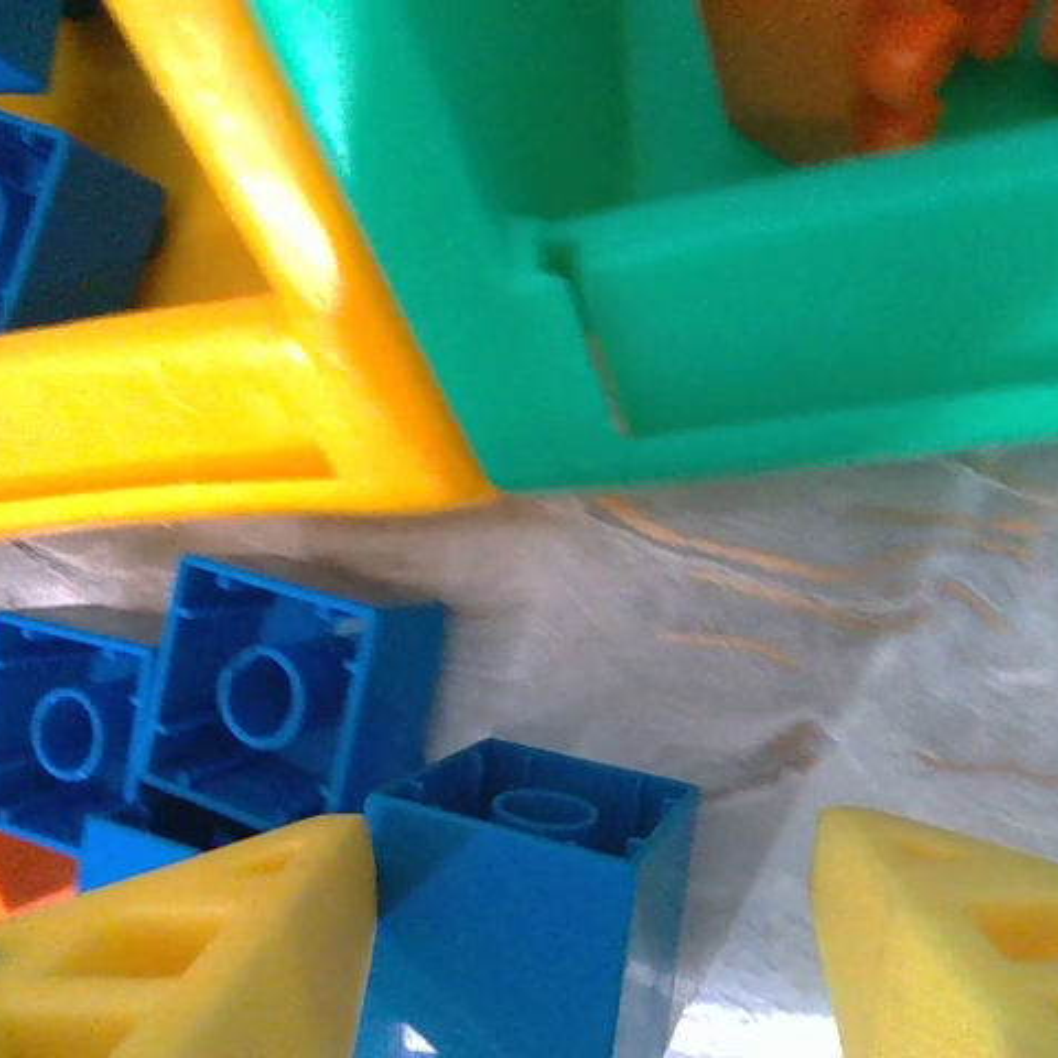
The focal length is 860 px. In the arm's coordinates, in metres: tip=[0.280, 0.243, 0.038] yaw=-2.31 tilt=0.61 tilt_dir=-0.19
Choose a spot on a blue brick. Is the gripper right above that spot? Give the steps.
Blue brick: pixel (519, 926)
Spot straight below the gripper: (596, 855)
Error right in the picture ≈ -0.006 m
Error up in the picture ≈ -0.005 m
Picture right, in the arm's axes = (cos(yaw), sin(yaw)) = (cos(-2.31), sin(-2.31)) = (-0.674, -0.739)
Picture up, in the arm's axes = (-sin(yaw), cos(yaw)) = (0.739, -0.674)
Move = error right × picture right + error up × picture up = -0.006 × (-0.674, -0.739) + (-0.005) × (0.739, -0.674) = (0.000, 0.008) m
Target = tip + move = (0.280, 0.243) + (0.000, 0.008) = (0.280, 0.251) m
Distance to move = √(0.000² + 0.008²) = 0.008 m
Lined up (within 0.02 m)? 0.008 < 0.02, so yes
